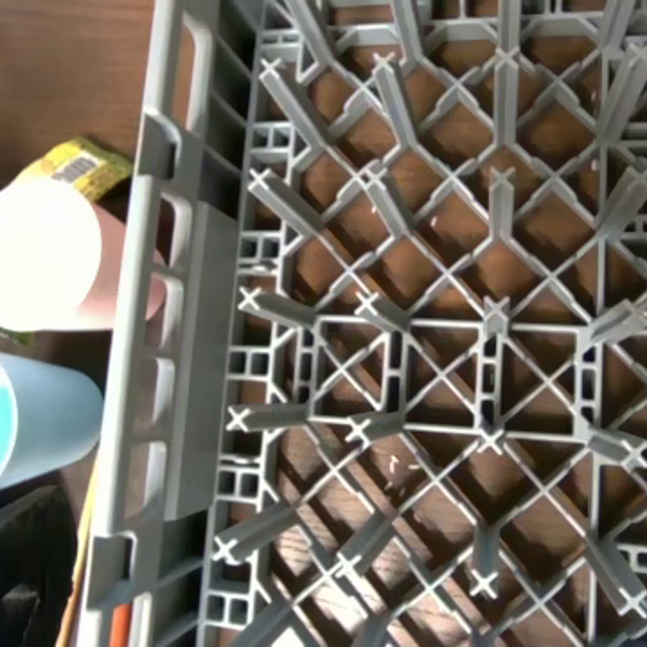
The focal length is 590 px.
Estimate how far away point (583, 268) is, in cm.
30.6
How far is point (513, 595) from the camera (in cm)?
29.6
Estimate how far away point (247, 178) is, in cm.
34.4
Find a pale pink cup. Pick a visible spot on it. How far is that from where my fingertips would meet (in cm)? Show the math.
Where the fingertips would meet: pixel (379, 534), depth ~ 9.5 cm
Pale pink cup: pixel (45, 236), depth ~ 28.6 cm
Ahead = object depth - fingertip depth = 28.6 - 9.5 = 19.1 cm
Right of the fingertips ~ -16.5 cm
Down from the fingertips ~ -7.6 cm
Total distance = sqrt(ahead**2 + right**2 + down**2) = sqrt(19.1**2 + (-16.5)**2 + (-7.6)**2) = 26.4 cm
